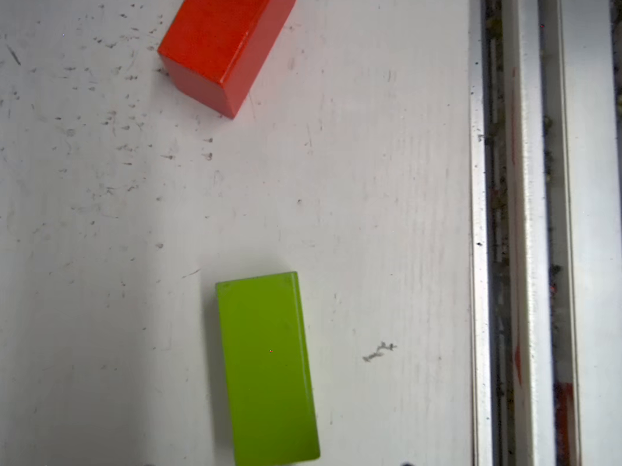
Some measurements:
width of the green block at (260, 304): 29 mm
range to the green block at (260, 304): 139 mm
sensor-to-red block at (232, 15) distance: 148 mm
